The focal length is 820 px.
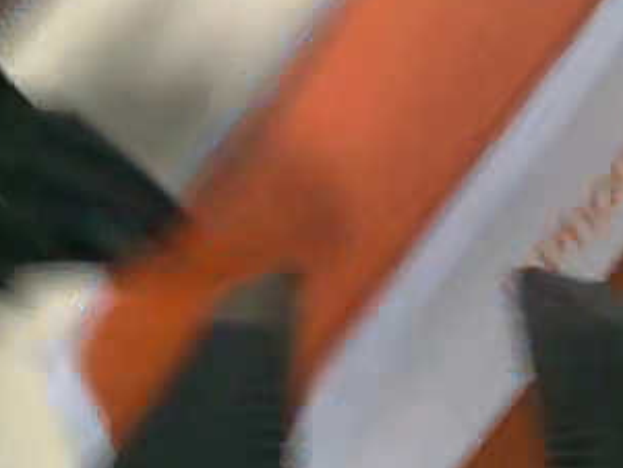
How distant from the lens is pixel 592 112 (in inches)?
4.64

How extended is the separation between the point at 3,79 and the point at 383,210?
0.312 feet

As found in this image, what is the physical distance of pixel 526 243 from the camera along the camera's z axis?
118 mm

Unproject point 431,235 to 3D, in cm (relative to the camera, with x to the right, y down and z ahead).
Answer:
(1.7, 0.0, 11.4)

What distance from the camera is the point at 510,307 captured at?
109 millimetres

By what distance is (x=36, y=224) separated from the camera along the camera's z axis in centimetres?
14.9

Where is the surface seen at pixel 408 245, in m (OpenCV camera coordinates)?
(0.014, 0.002, 0.116)

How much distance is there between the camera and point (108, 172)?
0.143m

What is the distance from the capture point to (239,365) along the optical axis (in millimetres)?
76

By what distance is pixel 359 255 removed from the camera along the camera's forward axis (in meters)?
0.127

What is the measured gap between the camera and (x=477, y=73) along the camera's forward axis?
0.134 m

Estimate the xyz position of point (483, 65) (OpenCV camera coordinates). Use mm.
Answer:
(28, -28, 134)

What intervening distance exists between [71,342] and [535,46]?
112 millimetres

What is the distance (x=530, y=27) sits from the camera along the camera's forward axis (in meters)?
0.131
